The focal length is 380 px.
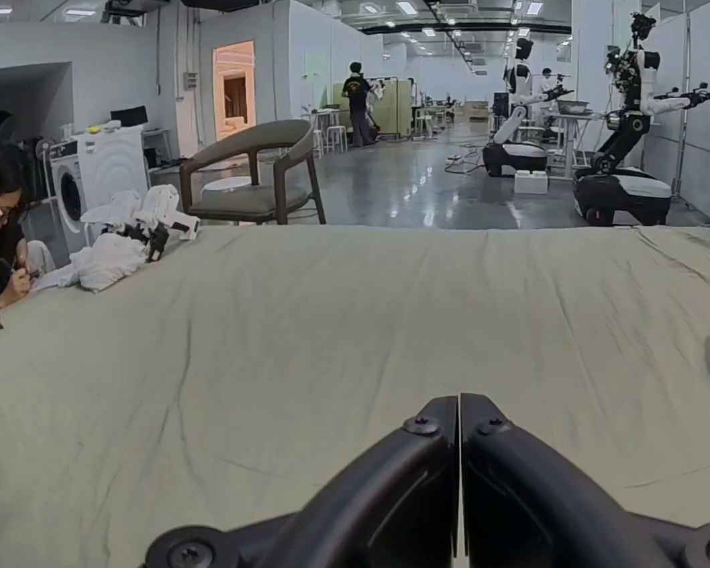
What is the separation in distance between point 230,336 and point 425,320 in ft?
1.038

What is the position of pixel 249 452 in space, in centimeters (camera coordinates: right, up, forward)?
(-12.4, -18.4, 39.7)

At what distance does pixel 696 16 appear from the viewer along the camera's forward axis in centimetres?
158.1

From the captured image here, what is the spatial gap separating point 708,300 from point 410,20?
8178 mm

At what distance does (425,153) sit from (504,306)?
5442 millimetres

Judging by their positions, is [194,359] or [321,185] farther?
[321,185]

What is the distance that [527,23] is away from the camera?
567.1 centimetres

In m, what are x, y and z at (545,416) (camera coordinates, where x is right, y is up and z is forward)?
(0.203, -0.156, 0.376)

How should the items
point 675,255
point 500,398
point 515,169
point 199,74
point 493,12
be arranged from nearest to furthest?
point 500,398 → point 675,255 → point 515,169 → point 493,12 → point 199,74

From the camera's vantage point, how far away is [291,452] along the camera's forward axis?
394 mm

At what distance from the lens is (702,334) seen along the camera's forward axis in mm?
407

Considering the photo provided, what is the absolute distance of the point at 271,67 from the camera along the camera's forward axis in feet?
21.096

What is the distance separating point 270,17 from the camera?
19.852ft

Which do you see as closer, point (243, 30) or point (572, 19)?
point (572, 19)

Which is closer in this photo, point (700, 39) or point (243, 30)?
point (700, 39)

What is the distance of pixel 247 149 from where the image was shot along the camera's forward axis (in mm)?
1858

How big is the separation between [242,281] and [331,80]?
23.986 feet

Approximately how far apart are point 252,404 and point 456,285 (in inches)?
16.29

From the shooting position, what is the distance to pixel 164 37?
604.0 cm

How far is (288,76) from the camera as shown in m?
6.328

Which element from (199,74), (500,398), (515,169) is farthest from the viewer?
(199,74)

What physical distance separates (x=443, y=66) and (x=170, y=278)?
287.10 inches

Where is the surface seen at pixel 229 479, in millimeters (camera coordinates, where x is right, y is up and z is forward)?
(-142, -202, 366)
